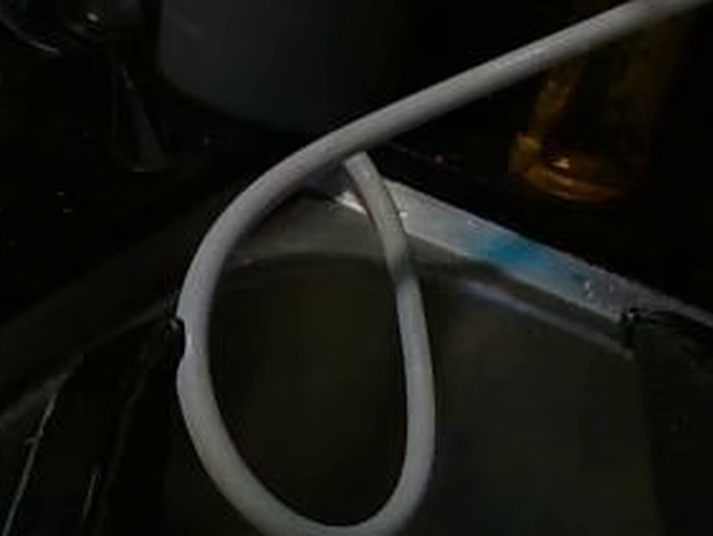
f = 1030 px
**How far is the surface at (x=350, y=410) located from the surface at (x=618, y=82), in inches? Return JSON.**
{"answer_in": 6.7}

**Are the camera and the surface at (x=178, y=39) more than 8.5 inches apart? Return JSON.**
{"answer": true}

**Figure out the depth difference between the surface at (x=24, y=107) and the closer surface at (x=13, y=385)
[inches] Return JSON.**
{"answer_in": 3.7}

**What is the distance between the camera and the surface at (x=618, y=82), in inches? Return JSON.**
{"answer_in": 16.0}

